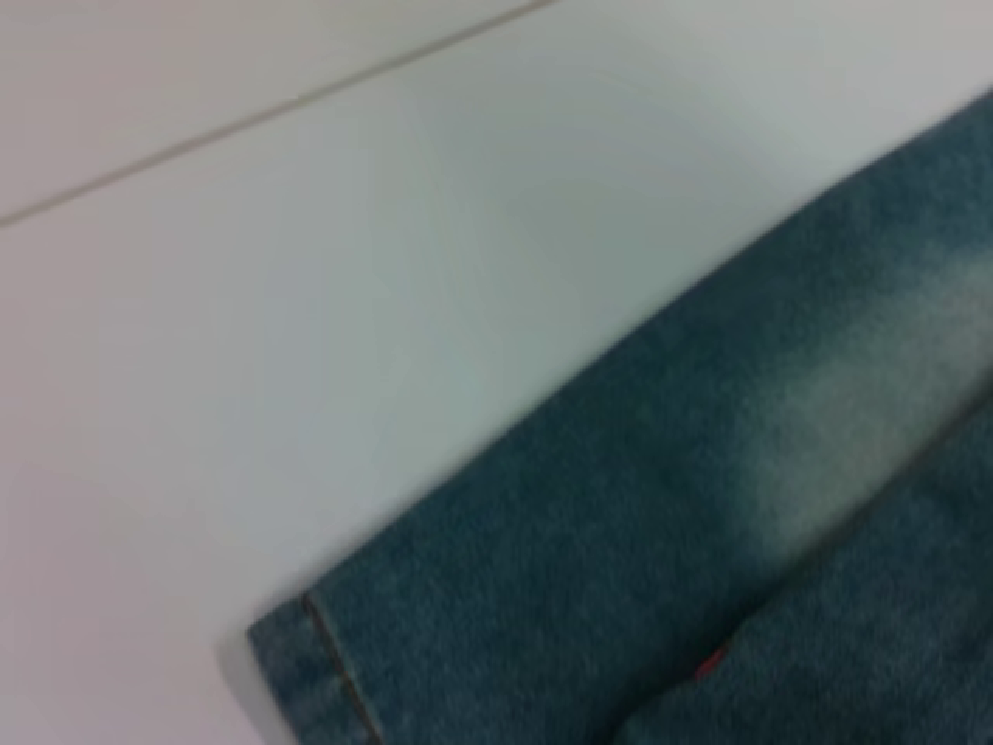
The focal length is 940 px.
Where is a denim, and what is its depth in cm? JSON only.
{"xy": [563, 582], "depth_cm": 23.4}
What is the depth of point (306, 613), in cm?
22.5
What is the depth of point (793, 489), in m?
0.252
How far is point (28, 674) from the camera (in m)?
0.217
